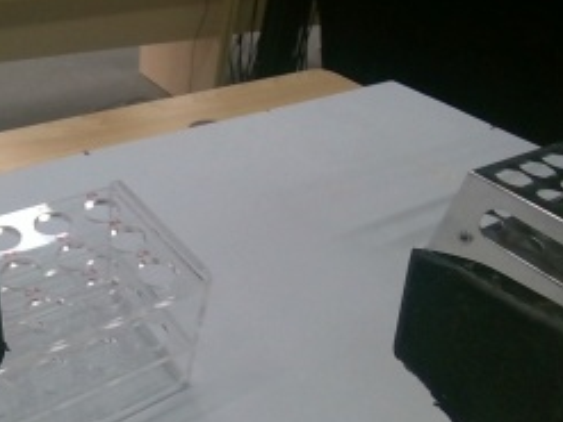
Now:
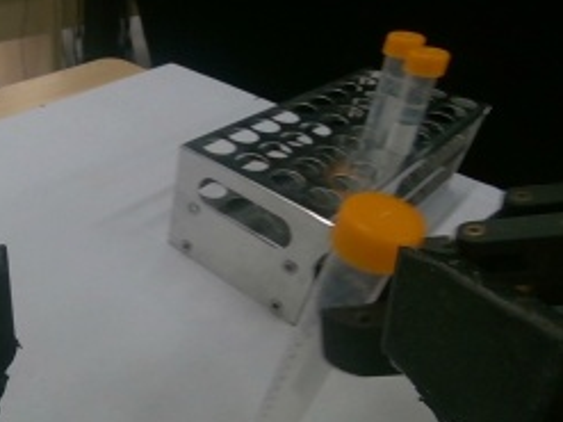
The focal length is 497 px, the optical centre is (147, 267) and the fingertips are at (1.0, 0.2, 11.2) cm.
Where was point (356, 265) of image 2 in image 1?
out of view
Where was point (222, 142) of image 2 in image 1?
[515, 173]
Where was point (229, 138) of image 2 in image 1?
[521, 169]
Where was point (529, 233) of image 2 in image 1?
out of view
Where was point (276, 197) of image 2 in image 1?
out of view
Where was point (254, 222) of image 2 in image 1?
[547, 263]
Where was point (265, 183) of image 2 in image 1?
out of view
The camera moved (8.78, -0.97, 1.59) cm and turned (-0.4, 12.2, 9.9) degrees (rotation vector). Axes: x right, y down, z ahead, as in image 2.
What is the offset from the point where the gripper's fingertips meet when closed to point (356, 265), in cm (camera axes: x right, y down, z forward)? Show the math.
Same point in image 1: out of view, so can't triangulate
Depth by eye ≈ 12.7 cm
Right of the camera = (x − centre x) × depth / focal length = (356 − 147) × 12.7 / 497 = 5.3 cm
Down from the camera = (y − centre y) × depth / focal length = (265 − 267) × 12.7 / 497 = -0.1 cm
Offset = (right, down, depth) − fingertips = (5.3, -0.1, 12.7) − (1.0, 0.2, 11.2) = (4.3, -0.3, 1.5) cm
Would closing now pinch that exact spot? no
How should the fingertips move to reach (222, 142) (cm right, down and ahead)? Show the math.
Same point in image 1: (515, 173)
Lens distortion: small
With the camera's turn undone = (515, 173) rotated by (0.4, -12.2, -9.9) degrees = (354, 134)
Parallax in x = 354 − 222 = 132 px
Pixels from centre = 354 − 147 = 207 px
Depth = (focal length × move right − pixels from centre × move ahead) / parallax = (497 × 8.78 − 207 × 1.59) / 132 = (4363.66 − 329.13) / 132 = 4034.53 / 132 = 30.6 cm
Right of the camera = (x − centre x) × depth / focal length = (222 − 147) × 30.6 / 497 = 4.6 cm
Down from the camera = (y − centre y) × depth / focal length = (142 − 267) × 30.6 / 497 = -7.7 cm
Offset = (right, down, depth) − fingertips = (4.6, -7.7, 30.6) − (1.0, 0.2, 11.2) = (3.6, -7.9, 19.4) cm
Would closing now pinch that exact spot? no
